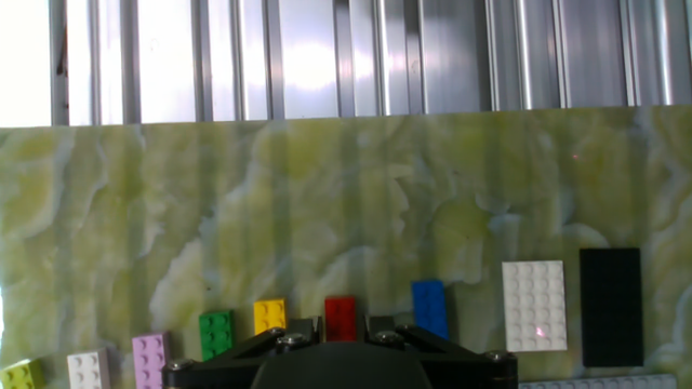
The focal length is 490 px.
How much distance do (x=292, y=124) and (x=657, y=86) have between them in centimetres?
20.7

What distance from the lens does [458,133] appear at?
27.3 centimetres

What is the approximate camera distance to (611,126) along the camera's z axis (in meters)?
0.274

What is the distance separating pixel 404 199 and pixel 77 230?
0.592 ft

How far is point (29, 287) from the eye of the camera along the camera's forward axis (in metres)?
0.266

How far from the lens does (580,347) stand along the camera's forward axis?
0.878 feet

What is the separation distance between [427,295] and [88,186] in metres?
0.194

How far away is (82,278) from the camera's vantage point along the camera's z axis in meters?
0.267

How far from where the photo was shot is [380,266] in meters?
0.269

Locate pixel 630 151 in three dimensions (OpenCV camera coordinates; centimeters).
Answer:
(15.7, -2.1, 27.4)

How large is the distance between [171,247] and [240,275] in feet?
0.133

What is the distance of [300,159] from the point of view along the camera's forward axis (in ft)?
0.892

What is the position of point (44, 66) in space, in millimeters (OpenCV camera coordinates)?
(-170, -69, 275)

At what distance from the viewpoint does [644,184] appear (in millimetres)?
273

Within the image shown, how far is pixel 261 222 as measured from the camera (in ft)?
0.886

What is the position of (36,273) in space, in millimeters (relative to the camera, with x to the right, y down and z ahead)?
(-170, 46, 267)

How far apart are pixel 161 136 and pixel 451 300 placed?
18.4cm

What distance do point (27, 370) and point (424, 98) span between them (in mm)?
257
